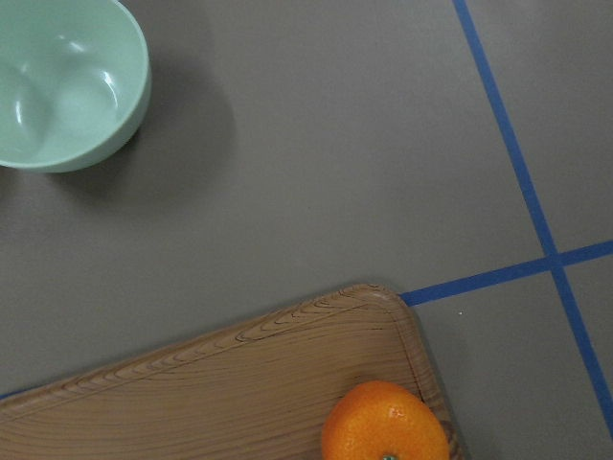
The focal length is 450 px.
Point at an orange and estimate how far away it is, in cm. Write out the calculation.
Location: (379, 422)
Opposite edges: (326, 420), (437, 420)
Size in pixels = 437 − 326 = 111 px
True size ≈ 6.2 cm
Distance = focal length × true size ÷ size in pixels = 450 × 6.2 ÷ 111 = 25.1 cm
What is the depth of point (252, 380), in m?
0.291
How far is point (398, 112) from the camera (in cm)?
34.5
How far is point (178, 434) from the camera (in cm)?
28.2
